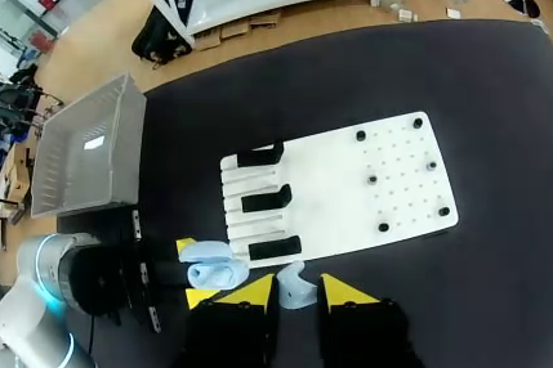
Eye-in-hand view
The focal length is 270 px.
Q1. depth from camera for the white board
Use a full sentence.
A1. The camera is separated from the white board by 13.3 inches.

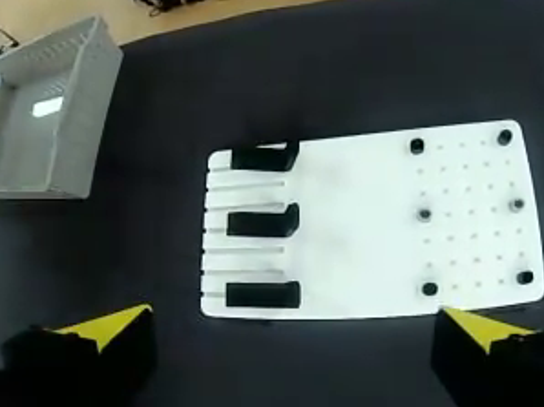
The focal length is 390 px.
Q2. depth from camera for the white board
Use a full sentence.
A2. The camera is separated from the white board by 12.2 inches.

